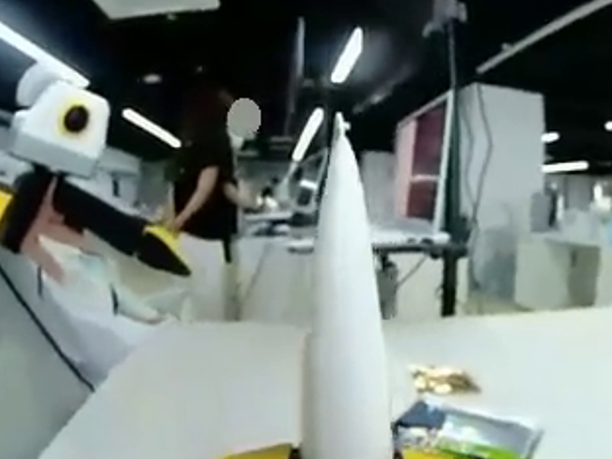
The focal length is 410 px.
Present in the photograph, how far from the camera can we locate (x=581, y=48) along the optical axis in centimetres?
316.9

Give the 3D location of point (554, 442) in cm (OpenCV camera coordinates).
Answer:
(19.1, 16.5, 24.9)

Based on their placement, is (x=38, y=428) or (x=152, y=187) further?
(x=152, y=187)

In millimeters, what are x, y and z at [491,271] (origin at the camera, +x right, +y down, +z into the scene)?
(1991, 440, 4133)

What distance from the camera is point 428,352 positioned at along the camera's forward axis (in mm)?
488

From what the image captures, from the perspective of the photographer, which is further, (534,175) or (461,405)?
(534,175)

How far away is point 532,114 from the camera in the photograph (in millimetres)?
4372

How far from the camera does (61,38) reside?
354.5 centimetres

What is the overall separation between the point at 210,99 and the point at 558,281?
3.279 m

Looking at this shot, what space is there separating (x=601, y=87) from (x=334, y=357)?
17.819 ft

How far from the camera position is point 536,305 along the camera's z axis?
339.1 cm

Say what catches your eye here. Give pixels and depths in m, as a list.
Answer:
- white tube (346,359): 0.095 m

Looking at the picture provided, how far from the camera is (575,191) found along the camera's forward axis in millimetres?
4605

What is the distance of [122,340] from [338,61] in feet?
14.319

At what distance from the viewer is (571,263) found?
321.8cm

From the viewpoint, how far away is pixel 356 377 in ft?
0.308

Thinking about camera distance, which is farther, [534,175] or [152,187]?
[152,187]

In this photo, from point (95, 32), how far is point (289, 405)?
175.49 inches
